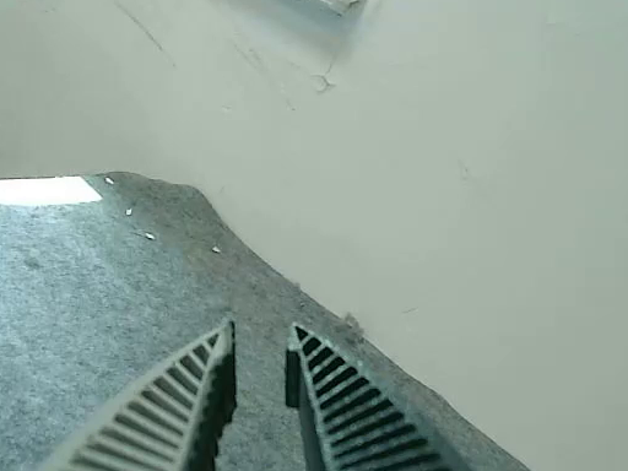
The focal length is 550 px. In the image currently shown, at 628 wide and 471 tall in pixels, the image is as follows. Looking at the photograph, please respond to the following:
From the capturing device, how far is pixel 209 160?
616 mm

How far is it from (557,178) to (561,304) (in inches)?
4.01

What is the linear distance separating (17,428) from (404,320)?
0.34m

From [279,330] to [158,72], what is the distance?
34.5 centimetres

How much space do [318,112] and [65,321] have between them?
0.30m

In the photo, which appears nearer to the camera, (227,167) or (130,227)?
(130,227)

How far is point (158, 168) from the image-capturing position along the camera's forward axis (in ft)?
2.15

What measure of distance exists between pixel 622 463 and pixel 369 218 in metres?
0.29

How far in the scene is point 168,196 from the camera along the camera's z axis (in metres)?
0.59

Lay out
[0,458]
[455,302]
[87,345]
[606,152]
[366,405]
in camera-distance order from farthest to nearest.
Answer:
[455,302] > [606,152] > [87,345] > [0,458] > [366,405]

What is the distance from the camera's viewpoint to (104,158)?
0.70 m

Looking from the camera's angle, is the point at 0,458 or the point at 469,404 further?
the point at 469,404

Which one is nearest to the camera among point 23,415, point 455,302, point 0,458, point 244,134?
point 0,458

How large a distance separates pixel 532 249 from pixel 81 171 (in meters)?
0.56

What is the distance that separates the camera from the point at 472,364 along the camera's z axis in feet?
1.62

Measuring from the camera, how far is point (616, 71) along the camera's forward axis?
417 mm

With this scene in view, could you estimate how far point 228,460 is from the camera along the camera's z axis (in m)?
0.33

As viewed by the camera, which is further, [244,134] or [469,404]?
[244,134]

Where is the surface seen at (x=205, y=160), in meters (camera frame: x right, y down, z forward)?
(-0.122, -0.084, 0.618)

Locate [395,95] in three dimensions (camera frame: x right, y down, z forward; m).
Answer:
(0.073, -0.126, 0.501)

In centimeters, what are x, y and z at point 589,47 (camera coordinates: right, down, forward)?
(20.5, -14.0, 42.4)

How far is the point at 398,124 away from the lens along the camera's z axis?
503mm

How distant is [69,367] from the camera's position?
336 mm
